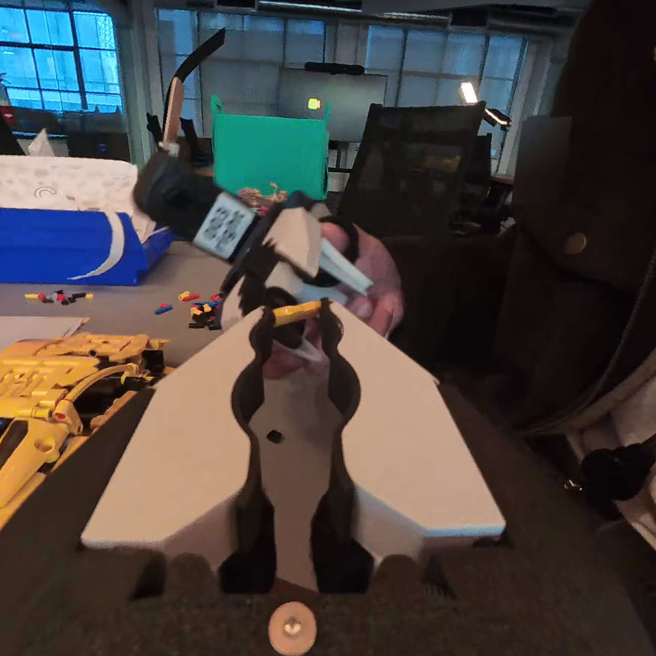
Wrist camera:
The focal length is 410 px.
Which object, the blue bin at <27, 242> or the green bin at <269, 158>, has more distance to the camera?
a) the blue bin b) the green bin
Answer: b
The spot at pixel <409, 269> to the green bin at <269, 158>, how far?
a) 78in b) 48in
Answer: b
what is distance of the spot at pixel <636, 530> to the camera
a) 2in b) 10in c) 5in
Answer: b
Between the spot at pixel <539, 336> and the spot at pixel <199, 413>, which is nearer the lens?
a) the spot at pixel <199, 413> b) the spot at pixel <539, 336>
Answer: a
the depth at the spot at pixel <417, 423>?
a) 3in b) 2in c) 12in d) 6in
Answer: a
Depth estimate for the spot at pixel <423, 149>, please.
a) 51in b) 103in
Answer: a
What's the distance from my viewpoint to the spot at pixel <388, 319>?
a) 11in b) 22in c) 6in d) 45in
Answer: a
